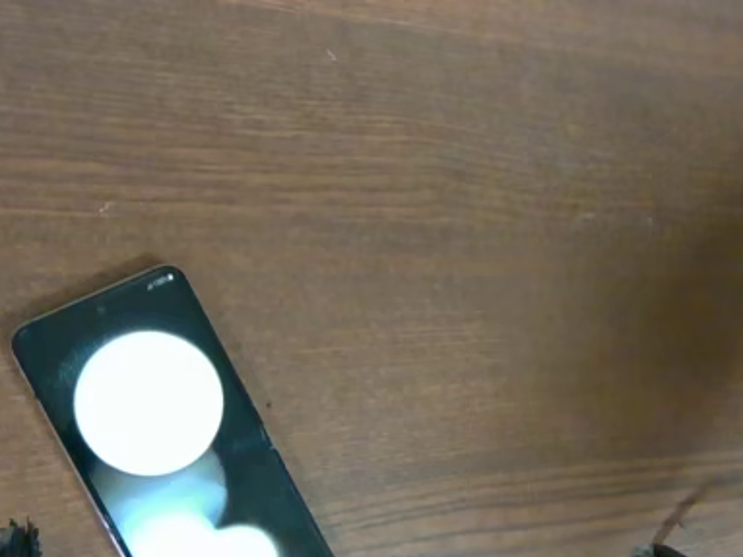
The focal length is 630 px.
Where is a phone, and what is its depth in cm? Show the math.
Pixel: (123, 360)
Endpoints: (105, 523), (268, 436)
Size in the image = √((268 − 105)² + (523 − 436)²) = 185 px
True size ≈ 7.0 cm
Distance from the camera = focal length × true size / size in the image = 630 × 7.0 / 185 = 23.8 cm
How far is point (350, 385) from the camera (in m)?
0.29
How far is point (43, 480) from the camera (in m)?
0.24
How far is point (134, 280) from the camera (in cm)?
25.2
